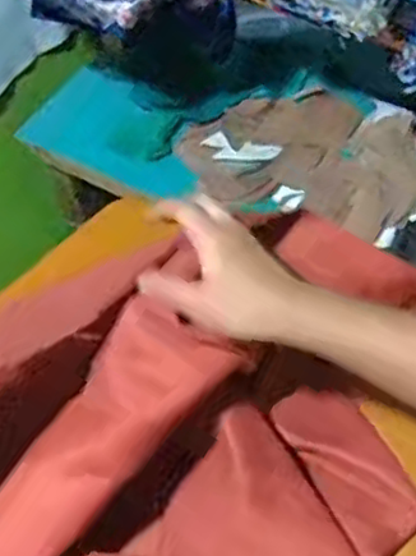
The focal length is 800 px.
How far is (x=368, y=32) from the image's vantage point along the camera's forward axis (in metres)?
0.739

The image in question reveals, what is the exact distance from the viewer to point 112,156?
3.353 feet

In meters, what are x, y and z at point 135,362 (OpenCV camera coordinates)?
(-0.047, 0.055, 0.573)

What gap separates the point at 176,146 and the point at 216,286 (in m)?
0.531

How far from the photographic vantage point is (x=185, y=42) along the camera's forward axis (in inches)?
40.95

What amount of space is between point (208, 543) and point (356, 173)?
48.9cm

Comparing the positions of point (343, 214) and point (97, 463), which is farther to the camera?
point (343, 214)

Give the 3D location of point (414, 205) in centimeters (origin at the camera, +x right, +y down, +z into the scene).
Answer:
(23.9, -8.3, 91.3)

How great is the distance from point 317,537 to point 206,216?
0.245 m

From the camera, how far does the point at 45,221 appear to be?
126.0 centimetres

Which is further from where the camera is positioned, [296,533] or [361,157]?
[361,157]

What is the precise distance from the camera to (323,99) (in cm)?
104.3

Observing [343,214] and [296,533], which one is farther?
[343,214]

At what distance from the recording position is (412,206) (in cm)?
91.3

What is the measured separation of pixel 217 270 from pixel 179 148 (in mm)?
525

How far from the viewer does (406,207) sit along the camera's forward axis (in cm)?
91.4

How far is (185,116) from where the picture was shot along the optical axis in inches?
40.35

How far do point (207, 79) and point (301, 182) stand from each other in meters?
0.224

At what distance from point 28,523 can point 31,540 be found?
10 millimetres

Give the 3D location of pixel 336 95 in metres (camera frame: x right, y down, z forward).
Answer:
(0.170, -0.244, 1.043)

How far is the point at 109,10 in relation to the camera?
2.548 ft
